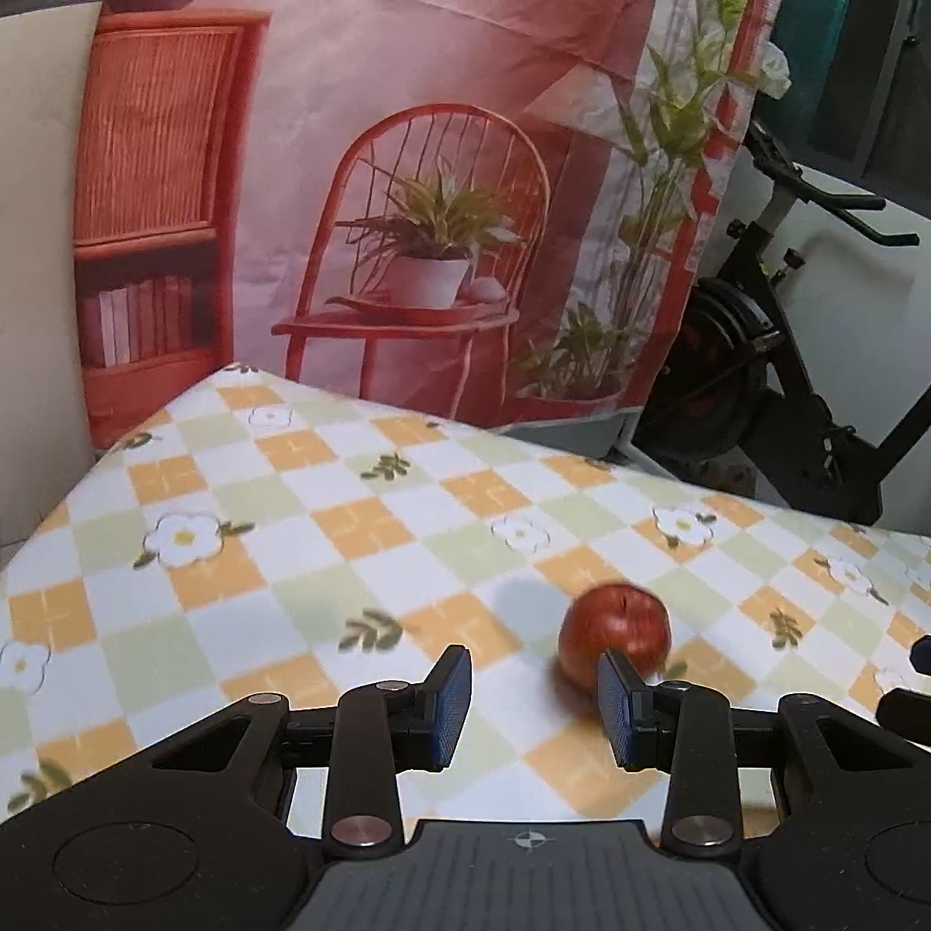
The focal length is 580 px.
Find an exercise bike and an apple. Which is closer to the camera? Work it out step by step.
Exercise bike: at (708, 403), depth ≈ 142.2 cm
Apple: at (622, 616), depth ≈ 29.8 cm
Compare the depths: 29.8 < 142.2
Closer: apple
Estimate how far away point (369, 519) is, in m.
0.400
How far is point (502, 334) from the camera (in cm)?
102.3
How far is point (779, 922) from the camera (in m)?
0.044
